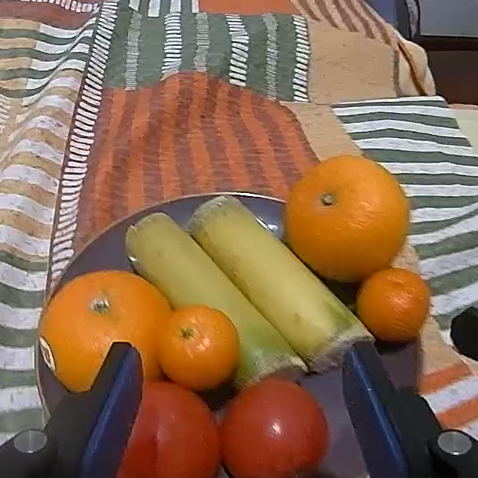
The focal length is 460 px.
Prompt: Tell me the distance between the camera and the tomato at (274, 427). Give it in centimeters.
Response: About 16.2 cm.

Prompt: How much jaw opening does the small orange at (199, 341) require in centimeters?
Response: About 3.2 cm, judging by the image.

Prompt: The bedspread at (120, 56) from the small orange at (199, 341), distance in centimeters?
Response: approx 31.3 cm

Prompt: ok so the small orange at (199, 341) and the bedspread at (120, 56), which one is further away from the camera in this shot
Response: The bedspread lies farther out.

